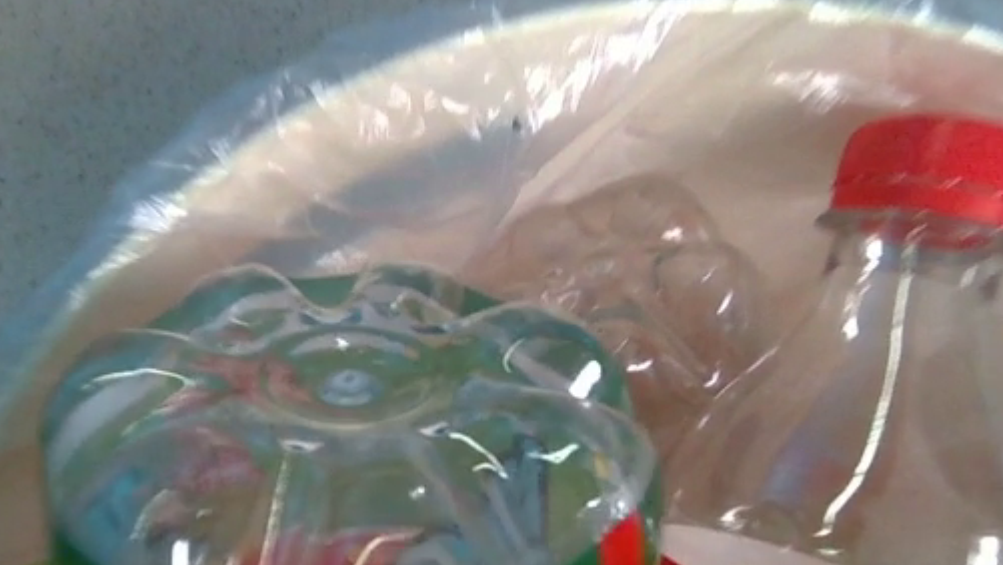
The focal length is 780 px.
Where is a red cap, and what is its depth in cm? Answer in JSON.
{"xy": [951, 165], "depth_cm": 12.7}
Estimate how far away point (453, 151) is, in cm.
12.8
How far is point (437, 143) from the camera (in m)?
0.13
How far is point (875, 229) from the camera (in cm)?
13.5
